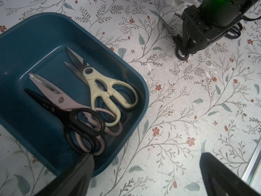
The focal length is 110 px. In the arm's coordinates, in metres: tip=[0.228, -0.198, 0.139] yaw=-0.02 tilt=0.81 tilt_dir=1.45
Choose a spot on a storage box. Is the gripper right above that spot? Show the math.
Storage box: pixel (27, 36)
Spot straight below the gripper: (138, 146)
Offset right in the picture: about -0.198 m
Offset up in the picture: about 0.168 m
Picture right, in the arm's axes = (cos(yaw), sin(yaw)) = (cos(-0.02), sin(-0.02)) = (1.000, -0.020)
Picture up, in the arm's axes = (-sin(yaw), cos(yaw)) = (0.020, 1.000)
Move = offset right * picture right + offset up * picture up = -0.198 * (1.000, -0.020) + 0.168 * (0.020, 1.000) = (-0.195, 0.172) m
New position = tip + move = (0.228, -0.198) + (-0.195, 0.172) = (0.033, -0.026) m
Length of the move = sqrt((-0.195)^2 + 0.172^2) = 0.260 m
Lined up (within 0.02 m)? 0.260 >= 0.02, so no
